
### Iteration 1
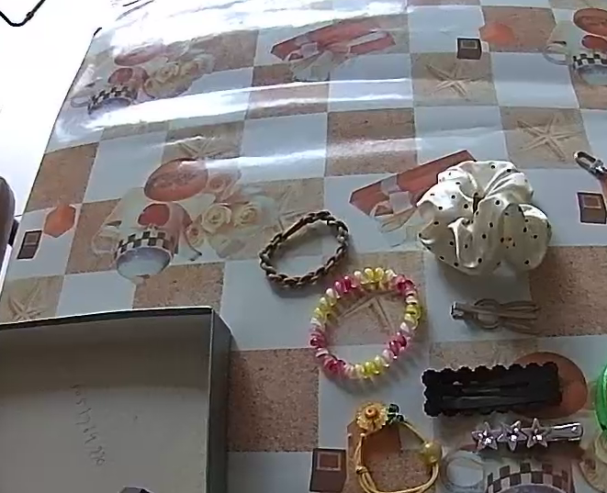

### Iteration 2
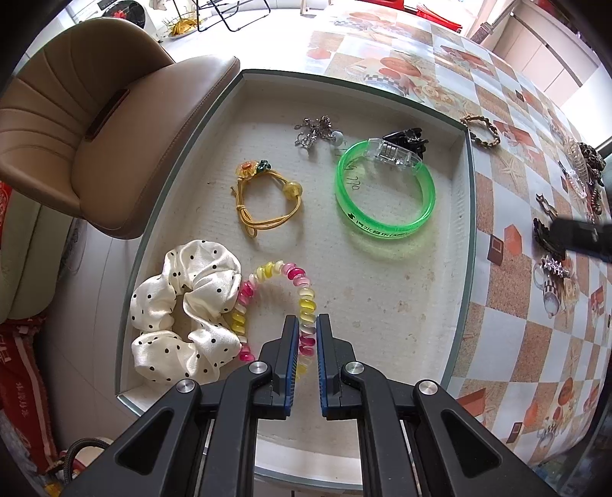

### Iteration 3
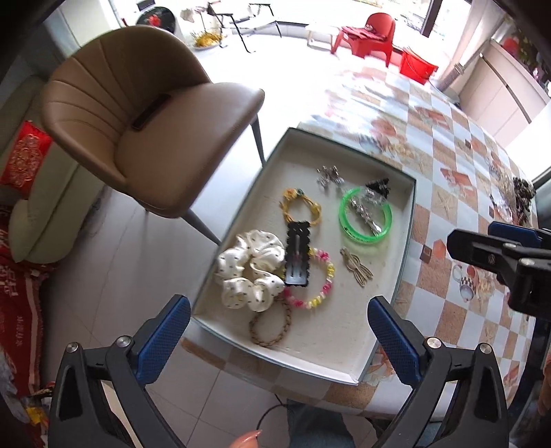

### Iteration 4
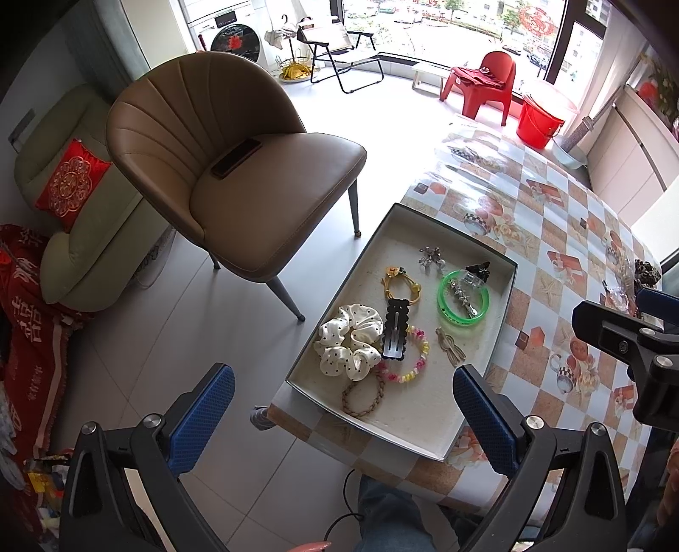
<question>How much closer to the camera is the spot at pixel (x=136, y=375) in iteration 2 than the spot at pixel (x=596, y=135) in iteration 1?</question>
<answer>26.3cm</answer>
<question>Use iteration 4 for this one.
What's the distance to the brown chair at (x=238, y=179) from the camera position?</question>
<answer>~63.8cm</answer>
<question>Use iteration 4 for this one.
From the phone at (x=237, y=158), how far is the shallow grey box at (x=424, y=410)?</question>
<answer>~78.2cm</answer>
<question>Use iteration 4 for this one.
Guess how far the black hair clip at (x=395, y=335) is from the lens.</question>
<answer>~31.5cm</answer>
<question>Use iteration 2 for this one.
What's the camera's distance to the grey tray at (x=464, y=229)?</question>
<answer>~14.2cm</answer>
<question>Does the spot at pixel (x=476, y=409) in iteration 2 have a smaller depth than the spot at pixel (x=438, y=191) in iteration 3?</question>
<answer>yes</answer>
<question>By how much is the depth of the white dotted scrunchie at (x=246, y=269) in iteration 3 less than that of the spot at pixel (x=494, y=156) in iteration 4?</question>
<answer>20.5cm</answer>
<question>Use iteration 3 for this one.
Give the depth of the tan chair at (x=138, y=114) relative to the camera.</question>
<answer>~54.7cm</answer>
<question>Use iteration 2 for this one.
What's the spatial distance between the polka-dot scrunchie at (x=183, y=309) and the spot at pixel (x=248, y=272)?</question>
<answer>~5.1cm</answer>
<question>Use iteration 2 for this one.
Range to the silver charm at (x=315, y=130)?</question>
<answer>~17.5cm</answer>
